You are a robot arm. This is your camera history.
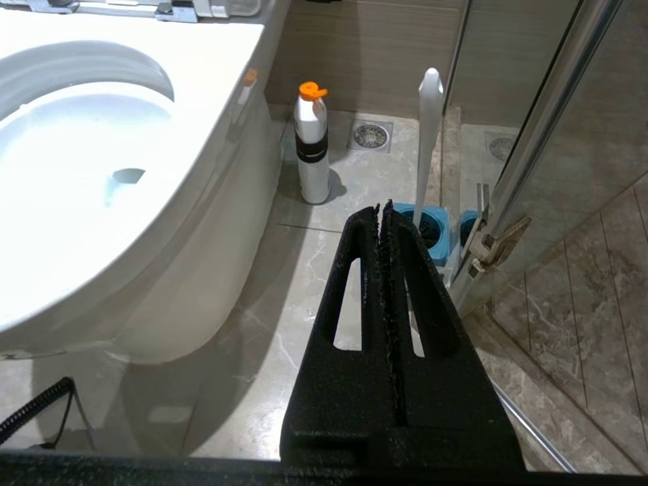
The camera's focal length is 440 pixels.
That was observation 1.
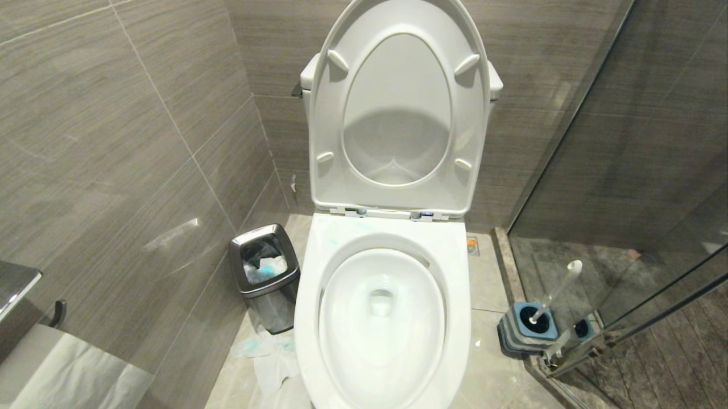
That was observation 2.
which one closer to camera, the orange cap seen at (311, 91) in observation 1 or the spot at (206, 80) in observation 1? the spot at (206, 80) in observation 1
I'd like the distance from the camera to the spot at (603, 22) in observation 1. ~27.1 cm
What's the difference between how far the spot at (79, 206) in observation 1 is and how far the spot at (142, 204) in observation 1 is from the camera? ~22.4 cm
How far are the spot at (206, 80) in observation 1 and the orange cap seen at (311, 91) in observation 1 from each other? ~22.8 cm
